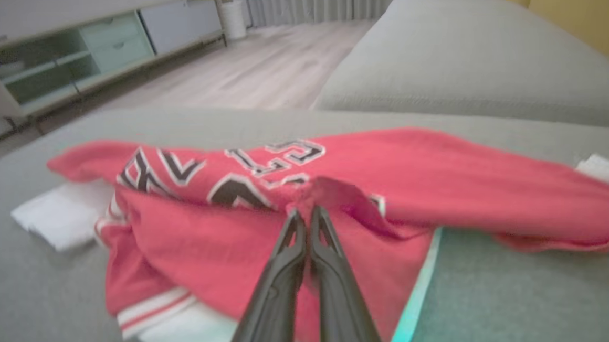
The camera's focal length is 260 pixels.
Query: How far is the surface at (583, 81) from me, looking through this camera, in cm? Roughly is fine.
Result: 39 centimetres.
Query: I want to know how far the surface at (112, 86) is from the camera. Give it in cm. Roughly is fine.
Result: 216 centimetres.
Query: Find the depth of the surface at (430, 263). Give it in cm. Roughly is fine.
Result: 13 centimetres.
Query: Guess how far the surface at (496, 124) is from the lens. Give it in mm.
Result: 266 millimetres.
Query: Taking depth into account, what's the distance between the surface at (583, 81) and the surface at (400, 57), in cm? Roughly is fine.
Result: 29 centimetres.
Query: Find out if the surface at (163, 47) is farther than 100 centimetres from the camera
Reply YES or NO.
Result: YES.
